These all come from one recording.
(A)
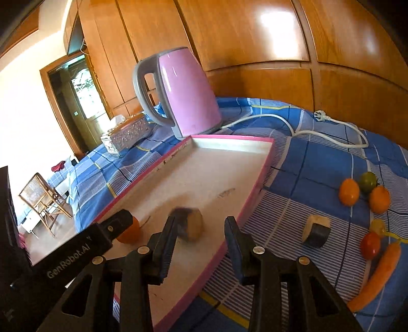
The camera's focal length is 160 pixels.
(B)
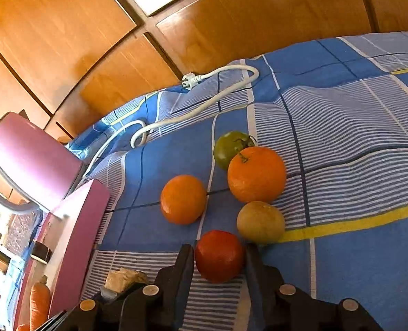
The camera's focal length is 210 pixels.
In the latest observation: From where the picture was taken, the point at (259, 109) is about 0.211 metres away.
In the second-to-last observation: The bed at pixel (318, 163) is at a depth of 0.204 metres.
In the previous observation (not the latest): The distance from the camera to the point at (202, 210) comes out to 0.203 metres.
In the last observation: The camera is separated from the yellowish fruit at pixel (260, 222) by 0.109 metres.
